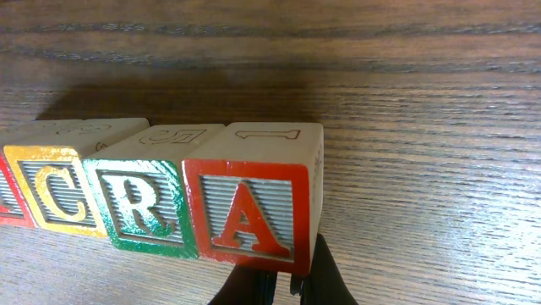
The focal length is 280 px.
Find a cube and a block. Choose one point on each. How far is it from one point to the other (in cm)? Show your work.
Cube: pixel (133, 174), depth ≈ 7.1 cm
Block: pixel (254, 169), depth ≈ 6.1 cm
Offset across the image ≈ 3.2 cm
Depth offset = 7.1 - 6.1 = 1.0 cm
Total distance = √(offset across the image² + depth offset²) = √(3.2² + 1.0²) = 3.4 cm
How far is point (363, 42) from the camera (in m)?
0.072
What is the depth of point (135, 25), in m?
0.088
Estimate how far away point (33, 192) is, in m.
0.086
